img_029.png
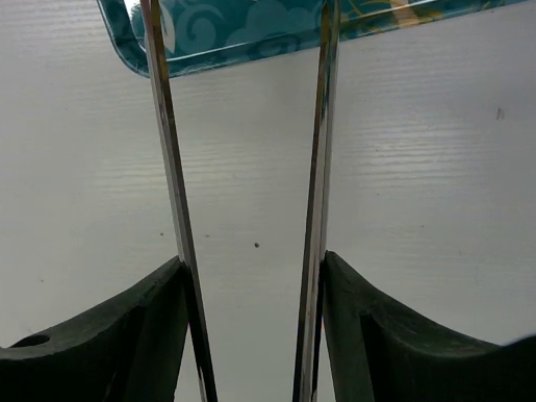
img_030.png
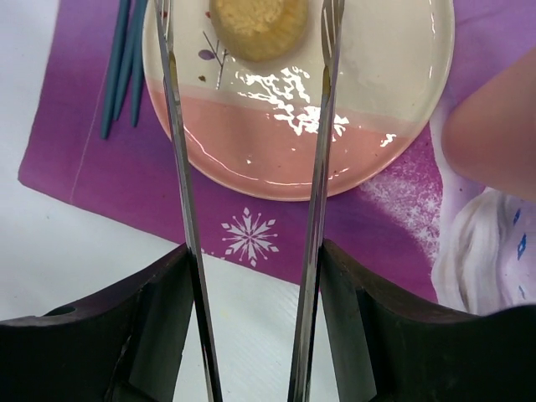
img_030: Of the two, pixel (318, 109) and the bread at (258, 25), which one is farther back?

pixel (318, 109)

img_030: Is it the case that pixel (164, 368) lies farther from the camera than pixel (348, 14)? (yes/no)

no

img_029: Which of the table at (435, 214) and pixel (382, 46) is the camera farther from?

the table at (435, 214)

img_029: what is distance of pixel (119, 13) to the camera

8.4 inches

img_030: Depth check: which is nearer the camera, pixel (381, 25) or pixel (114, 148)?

pixel (381, 25)

